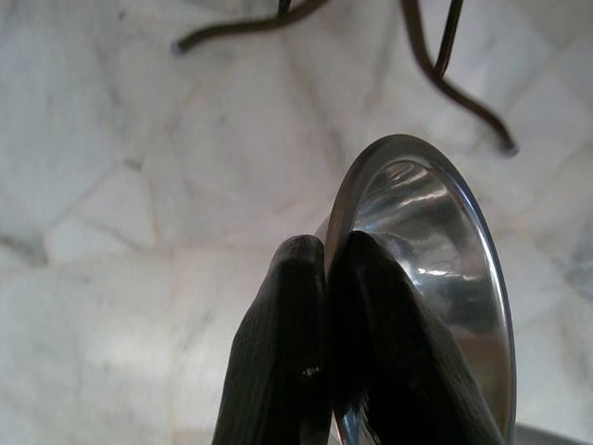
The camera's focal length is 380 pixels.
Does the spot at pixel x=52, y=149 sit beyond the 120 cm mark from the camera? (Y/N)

N

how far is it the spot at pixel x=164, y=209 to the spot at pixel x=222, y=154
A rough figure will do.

roughly 14 cm

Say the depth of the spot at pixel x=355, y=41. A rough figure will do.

roughly 72 cm

